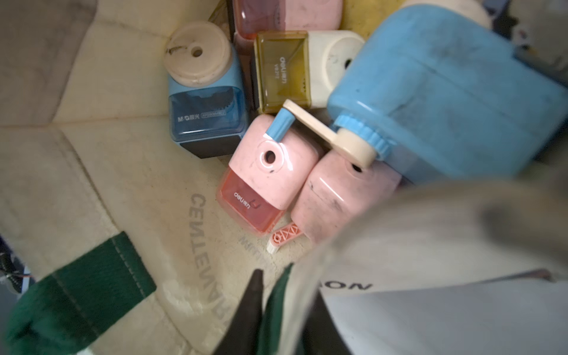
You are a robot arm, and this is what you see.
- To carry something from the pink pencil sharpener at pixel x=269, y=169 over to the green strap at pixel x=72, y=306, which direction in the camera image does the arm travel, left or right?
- left
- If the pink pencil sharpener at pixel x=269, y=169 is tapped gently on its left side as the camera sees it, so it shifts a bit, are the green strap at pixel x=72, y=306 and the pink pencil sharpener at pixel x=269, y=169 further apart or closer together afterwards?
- further apart
